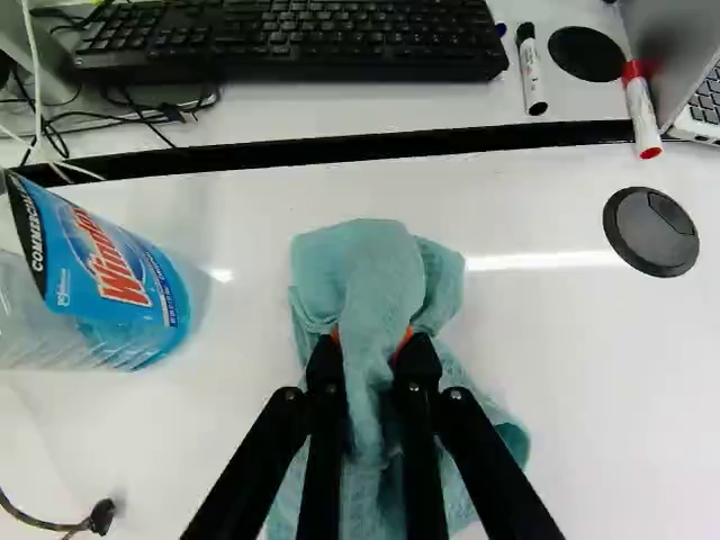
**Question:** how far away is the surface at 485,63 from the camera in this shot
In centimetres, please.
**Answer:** 25.7 centimetres

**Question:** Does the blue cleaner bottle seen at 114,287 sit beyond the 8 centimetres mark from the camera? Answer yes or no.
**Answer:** yes

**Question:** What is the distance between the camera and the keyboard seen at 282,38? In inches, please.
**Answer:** 10.0 inches

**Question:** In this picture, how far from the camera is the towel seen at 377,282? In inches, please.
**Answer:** 5.3 inches

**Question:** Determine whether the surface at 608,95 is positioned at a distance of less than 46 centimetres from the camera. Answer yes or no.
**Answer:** yes

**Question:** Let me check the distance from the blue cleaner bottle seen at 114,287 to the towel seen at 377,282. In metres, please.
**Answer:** 0.153 metres

